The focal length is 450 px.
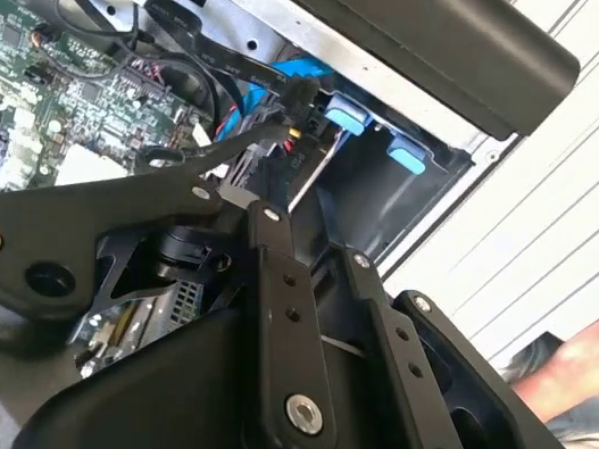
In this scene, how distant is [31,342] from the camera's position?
0.215ft

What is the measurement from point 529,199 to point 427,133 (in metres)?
0.228

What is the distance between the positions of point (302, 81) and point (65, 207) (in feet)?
0.284

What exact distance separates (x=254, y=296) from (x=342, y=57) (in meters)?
0.101

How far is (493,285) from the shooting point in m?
0.421

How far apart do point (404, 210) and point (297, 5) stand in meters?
0.111

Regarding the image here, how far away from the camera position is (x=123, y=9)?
29.2 centimetres

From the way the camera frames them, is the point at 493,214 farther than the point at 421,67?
Yes

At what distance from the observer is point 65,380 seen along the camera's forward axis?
6.7 cm

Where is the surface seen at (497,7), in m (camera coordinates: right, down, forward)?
(0.067, -0.074, 0.154)

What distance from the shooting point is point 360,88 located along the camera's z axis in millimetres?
179

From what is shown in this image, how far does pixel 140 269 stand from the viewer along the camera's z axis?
0.104 meters

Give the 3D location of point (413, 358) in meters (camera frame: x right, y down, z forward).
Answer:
(0.023, 0.027, 0.092)

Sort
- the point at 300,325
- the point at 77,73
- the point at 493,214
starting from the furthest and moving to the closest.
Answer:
the point at 493,214 → the point at 77,73 → the point at 300,325

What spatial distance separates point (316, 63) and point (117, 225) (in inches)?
4.16

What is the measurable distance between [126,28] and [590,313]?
0.607 m

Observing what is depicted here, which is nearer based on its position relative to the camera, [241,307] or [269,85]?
[241,307]

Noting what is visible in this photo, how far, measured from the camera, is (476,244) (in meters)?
0.396

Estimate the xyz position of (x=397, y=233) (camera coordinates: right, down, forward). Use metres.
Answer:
(0.046, 0.004, 0.215)

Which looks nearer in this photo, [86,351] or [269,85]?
[269,85]

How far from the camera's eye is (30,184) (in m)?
0.347

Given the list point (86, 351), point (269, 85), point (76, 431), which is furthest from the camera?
point (86, 351)

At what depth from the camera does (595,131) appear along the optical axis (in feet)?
1.117
